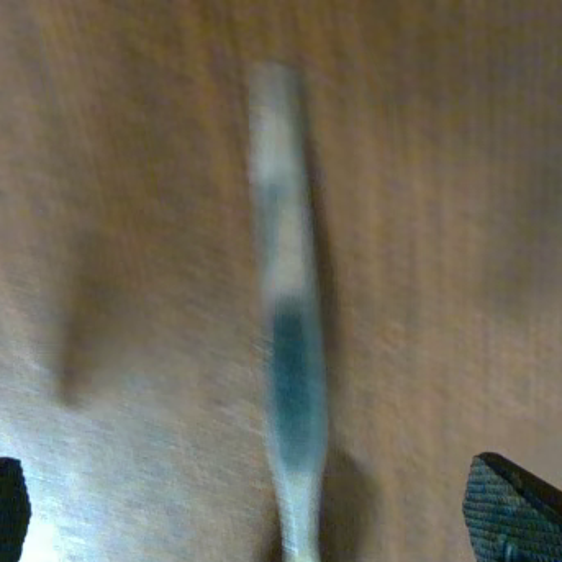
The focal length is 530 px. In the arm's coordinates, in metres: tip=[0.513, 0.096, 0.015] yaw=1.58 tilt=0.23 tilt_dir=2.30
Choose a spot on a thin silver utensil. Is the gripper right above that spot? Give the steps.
Thin silver utensil: at (299, 428)
Where the gripper would land: (228, 418)
Error right in the picture ≈ 0.016 m
Error up in the picture ≈ -0.003 m
Picture right, in the arm's axes = (cos(yaw), sin(yaw)) = (cos(1.58), sin(1.58)) = (-0.009, 1.000)
Picture up, in the arm's axes = (-sin(yaw), cos(yaw)) = (-1.000, -0.009)
Move = error right × picture right + error up × picture up = 0.016 × (-0.009, 1.000) + (-0.003) × (-1.000, -0.009) = (0.003, 0.016) m
Goal = tip + move = (0.513, 0.096) + (0.003, 0.016) = (0.516, 0.112) m
Distance to move = √(0.003² + 0.016²) = 0.016 m
Lined up (within 0.02 m)? 0.016 < 0.02, so yes
